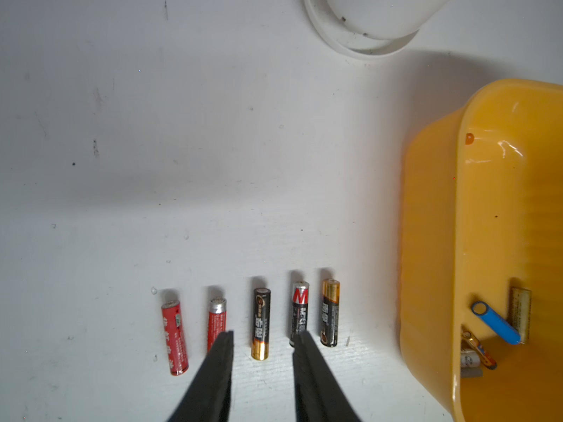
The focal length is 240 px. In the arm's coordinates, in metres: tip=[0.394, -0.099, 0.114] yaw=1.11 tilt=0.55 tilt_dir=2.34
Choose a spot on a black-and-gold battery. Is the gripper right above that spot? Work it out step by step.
Black-and-gold battery: pixel (263, 293)
Spot straight below the gripper: (241, 279)
Offset right in the image ≈ 0.014 m
Offset up in the image ≈ -0.009 m
Image right, in the arm's axes = (cos(yaw), sin(yaw)) = (cos(1.11), sin(1.11)) = (0.445, 0.896)
Image up, in the arm's axes = (-sin(yaw), cos(yaw)) = (-0.896, 0.445)
Move = offset right · image right + offset up · image up = 0.014 · (0.445, 0.896) + (-0.009) · (-0.896, 0.445) = (0.014, 0.009) m
Goal = tip + move = (0.394, -0.099) + (0.014, 0.009) = (0.408, -0.090) m
Distance to move = √(0.014² + 0.009²) = 0.017 m
Lined up (within 0.02 m)? 0.017 < 0.02, so yes
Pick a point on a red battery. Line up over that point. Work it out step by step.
Red battery: pixel (176, 347)
Spot straight below the gripper: (241, 279)
Offset right in the image ≈ -0.050 m
Offset up in the image ≈ -0.041 m
Image right, in the arm's axes = (cos(yaw), sin(yaw)) = (cos(1.11), sin(1.11)) = (0.445, 0.896)
Image up, in the arm's axes = (-sin(yaw), cos(yaw)) = (-0.896, 0.445)
Move = offset right · image right + offset up · image up = -0.050 · (0.445, 0.896) + (-0.041) · (-0.896, 0.445) = (0.014, -0.063) m
Goal = tip + move = (0.394, -0.099) + (0.014, -0.063) = (0.408, -0.162) m
Distance to move = √(0.014² + (-0.063)²) = 0.065 m
Already lined up (within 0.02 m)? 0.065 ≥ 0.02, so no
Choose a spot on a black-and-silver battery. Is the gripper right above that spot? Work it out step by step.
Black-and-silver battery: pixel (300, 286)
Spot straight below the gripper: (241, 279)
Offset right in the image ≈ 0.045 m
Offset up in the image ≈ -0.005 m
Image right, in the arm's axes = (cos(yaw), sin(yaw)) = (cos(1.11), sin(1.11)) = (0.445, 0.896)
Image up, in the arm's axes = (-sin(yaw), cos(yaw)) = (-0.896, 0.445)
Move = offset right · image right + offset up · image up = 0.045 · (0.445, 0.896) + (-0.005) · (-0.896, 0.445) = (0.025, 0.038) m
Goal = tip + move = (0.394, -0.099) + (0.025, 0.038) = (0.419, -0.061) m
Distance to move = √(0.025² + 0.038²) = 0.045 m
Lined up (within 0.02 m)? 0.045 ≥ 0.02, so no
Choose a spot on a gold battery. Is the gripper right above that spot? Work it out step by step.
Gold battery: pixel (520, 295)
Spot straight below the gripper: (241, 279)
Offset right in the image ≈ 0.267 m
Offset up in the image ≈ -0.025 m
Image right, in the arm's axes = (cos(yaw), sin(yaw)) = (cos(1.11), sin(1.11)) = (0.445, 0.896)
Image up, in the arm's axes = (-sin(yaw), cos(yaw)) = (-0.896, 0.445)
Move = offset right · image right + offset up · image up = 0.267 · (0.445, 0.896) + (-0.025) · (-0.896, 0.445) = (0.141, 0.228) m
Goal = tip + move = (0.394, -0.099) + (0.141, 0.228) = (0.535, 0.129) m
Distance to move = √(0.141² + 0.228²) = 0.268 m
Lined up (within 0.02 m)? 0.268 ≥ 0.02, so no
